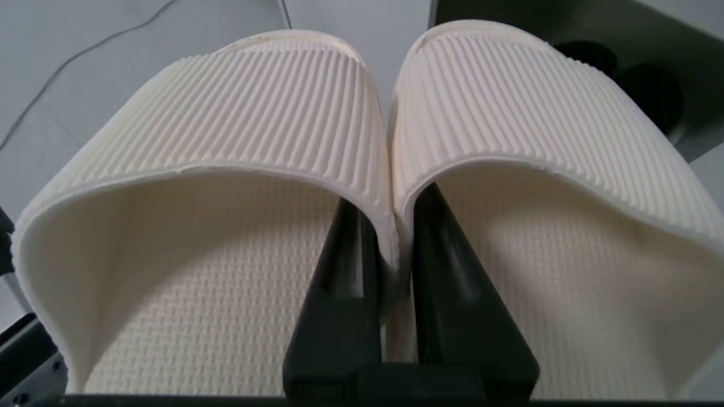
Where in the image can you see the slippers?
[273,133]

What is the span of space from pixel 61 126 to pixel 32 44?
0.343m

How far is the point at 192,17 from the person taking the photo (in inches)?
47.41

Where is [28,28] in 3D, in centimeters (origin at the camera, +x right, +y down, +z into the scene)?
(-109.0, -57.4, 124.4)

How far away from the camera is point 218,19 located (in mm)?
1189

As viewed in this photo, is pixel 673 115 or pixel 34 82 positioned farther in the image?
pixel 34 82

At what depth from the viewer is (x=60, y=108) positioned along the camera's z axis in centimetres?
114.5

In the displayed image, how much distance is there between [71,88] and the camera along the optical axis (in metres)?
1.168

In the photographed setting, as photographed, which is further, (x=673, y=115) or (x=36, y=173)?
(x=36, y=173)

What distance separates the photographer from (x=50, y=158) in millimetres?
1095

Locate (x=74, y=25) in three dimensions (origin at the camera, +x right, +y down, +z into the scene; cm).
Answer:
(-93.1, -57.6, 122.9)

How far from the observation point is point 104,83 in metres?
1.161

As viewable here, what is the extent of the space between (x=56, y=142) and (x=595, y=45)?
1358 millimetres

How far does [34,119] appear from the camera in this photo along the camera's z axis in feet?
3.751

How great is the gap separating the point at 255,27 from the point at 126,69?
420mm

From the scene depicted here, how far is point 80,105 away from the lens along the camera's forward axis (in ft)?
3.747

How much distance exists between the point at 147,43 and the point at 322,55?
4.280 feet
